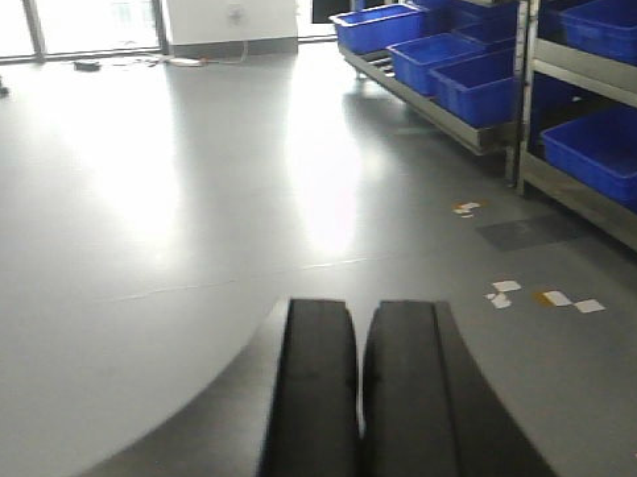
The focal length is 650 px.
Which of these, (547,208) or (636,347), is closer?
(636,347)

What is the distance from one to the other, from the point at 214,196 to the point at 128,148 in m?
0.69

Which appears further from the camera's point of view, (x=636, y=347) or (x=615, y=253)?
(x=615, y=253)

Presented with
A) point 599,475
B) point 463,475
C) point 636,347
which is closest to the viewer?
point 463,475

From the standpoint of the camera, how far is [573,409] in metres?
1.41

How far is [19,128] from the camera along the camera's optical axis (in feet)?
10.25

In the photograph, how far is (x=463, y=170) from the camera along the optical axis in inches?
101.45

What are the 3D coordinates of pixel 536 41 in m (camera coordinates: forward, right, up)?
(2.081, 0.708, 0.643)

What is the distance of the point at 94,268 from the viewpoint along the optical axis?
1954mm

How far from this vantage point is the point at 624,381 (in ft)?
4.86

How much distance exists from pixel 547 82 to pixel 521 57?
0.15 m

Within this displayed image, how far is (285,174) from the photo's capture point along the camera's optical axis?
2.58 m

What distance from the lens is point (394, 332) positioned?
0.336 ft

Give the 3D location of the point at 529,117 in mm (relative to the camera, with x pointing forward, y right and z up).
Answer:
(2254, 740, 424)

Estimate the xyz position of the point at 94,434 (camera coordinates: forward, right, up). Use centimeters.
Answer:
(137.7, -45.4, -39.6)

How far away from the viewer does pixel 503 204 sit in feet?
7.53

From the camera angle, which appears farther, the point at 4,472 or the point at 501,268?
the point at 501,268

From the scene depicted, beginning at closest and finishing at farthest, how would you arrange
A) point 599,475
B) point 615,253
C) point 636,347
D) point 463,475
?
point 463,475 < point 599,475 < point 636,347 < point 615,253

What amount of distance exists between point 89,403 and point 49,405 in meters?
0.08

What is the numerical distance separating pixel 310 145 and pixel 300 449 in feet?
9.21

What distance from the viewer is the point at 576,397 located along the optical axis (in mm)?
1438

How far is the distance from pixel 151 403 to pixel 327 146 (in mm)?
1644

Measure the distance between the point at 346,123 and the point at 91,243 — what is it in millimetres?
1461
